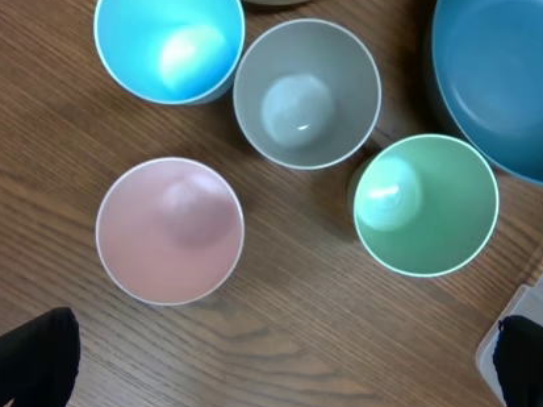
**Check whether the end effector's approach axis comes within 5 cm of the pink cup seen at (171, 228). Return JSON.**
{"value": false}

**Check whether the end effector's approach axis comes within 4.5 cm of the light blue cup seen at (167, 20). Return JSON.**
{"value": false}

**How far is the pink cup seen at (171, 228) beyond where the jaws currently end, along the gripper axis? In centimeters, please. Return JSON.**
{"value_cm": 17.9}

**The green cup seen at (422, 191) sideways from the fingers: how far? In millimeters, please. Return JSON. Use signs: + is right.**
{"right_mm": 94}

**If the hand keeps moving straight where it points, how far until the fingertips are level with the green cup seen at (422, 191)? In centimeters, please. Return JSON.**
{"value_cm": 20.0}

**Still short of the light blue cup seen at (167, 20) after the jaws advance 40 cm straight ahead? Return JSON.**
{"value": false}

